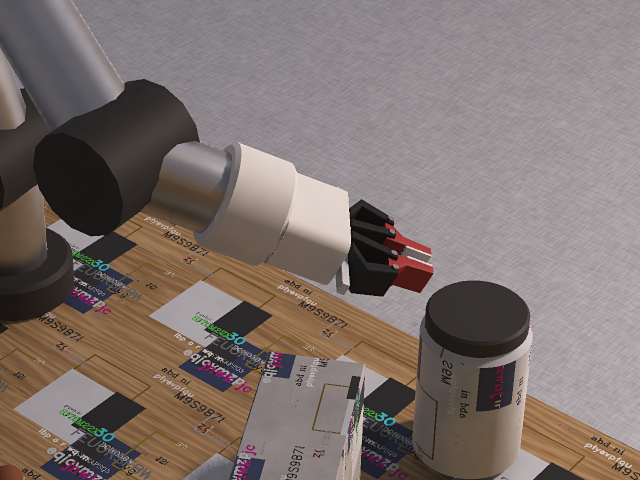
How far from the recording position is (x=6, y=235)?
5.101ft

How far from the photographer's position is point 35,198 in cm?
155.1

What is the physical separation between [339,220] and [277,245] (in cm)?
5.0

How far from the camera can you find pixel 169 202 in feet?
4.106

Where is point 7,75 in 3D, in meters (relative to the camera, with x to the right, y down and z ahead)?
(-0.246, -0.130, 1.503)

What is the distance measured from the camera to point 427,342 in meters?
1.390

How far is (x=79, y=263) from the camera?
1.652 meters

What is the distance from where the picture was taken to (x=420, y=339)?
1.402 metres

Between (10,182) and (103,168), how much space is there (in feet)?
1.008

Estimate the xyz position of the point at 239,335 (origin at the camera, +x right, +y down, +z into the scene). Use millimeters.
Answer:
(-67, 79, 1577)

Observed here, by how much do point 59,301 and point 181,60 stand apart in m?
1.721

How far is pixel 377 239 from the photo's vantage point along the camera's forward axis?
1322 mm

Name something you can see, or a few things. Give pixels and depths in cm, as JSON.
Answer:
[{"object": "jar", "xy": [472, 379], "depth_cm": 137.7}]

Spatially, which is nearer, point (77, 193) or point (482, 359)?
point (77, 193)

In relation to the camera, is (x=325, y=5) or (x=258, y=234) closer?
(x=258, y=234)

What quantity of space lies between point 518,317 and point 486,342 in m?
0.038

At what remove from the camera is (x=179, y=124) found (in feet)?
4.122

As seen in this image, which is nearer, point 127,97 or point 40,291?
point 127,97
